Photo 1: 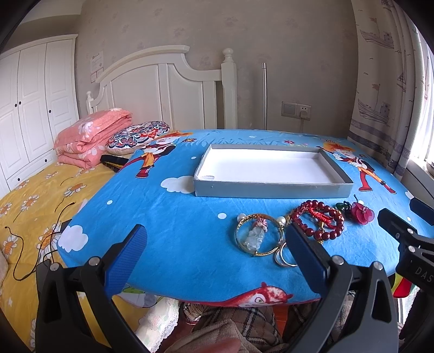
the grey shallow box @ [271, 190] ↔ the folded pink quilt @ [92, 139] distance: 1.066 m
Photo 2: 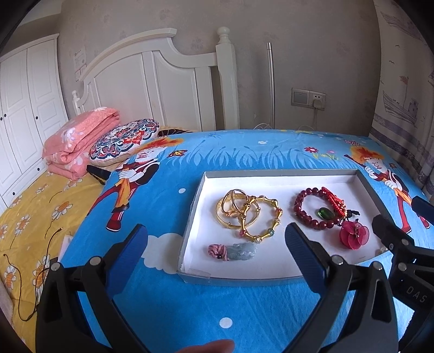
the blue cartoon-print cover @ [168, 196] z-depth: 0.278 m
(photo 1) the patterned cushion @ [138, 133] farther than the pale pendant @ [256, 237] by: 0.548 m
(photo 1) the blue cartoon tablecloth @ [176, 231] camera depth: 0.215 m
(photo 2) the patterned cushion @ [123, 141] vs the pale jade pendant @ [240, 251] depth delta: 0.414 m
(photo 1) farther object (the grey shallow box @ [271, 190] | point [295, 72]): point [295, 72]
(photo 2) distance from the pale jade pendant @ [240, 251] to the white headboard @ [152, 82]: 0.959 m
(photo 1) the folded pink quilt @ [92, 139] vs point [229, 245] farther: the folded pink quilt @ [92, 139]
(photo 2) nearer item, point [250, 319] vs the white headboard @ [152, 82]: point [250, 319]
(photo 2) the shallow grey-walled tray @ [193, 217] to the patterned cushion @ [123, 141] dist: 0.547 m
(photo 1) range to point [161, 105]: 1.029 m
